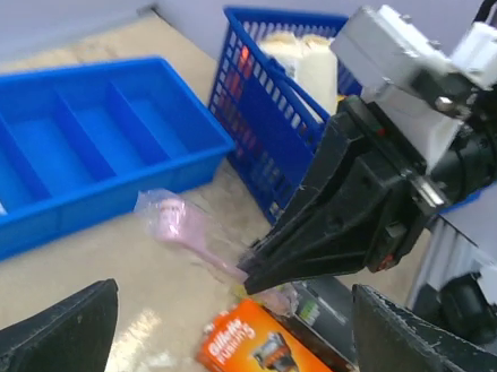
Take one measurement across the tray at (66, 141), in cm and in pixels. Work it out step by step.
True size ≈ 20.4 cm
Edges: (46, 71), (101, 219)
Size in pixels = √((101 - 46)² + (219 - 71)²) = 158 px
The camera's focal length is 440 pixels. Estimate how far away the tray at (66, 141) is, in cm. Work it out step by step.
Distance from the camera = focal length · true size / size in pixels = 440 · 20.4 / 158 = 56.8 cm
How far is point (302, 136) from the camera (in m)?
0.568
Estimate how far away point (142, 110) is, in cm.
70.8
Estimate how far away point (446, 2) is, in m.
0.680
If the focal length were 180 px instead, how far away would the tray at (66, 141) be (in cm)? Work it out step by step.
Distance from the camera = focal length · true size / size in pixels = 180 · 20.4 / 158 = 23.2 cm
